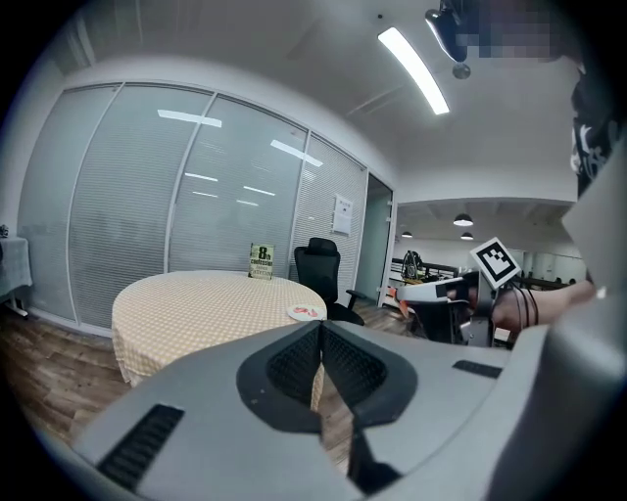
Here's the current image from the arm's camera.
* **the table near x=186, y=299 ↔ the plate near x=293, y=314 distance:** 44.8 cm
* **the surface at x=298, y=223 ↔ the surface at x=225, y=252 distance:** 75.8 cm
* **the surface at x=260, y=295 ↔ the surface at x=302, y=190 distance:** 119.2 cm
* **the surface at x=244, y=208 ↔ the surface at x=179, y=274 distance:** 73.4 cm
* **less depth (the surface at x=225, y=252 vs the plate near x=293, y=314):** The plate near x=293, y=314
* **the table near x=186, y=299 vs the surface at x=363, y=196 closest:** The table near x=186, y=299
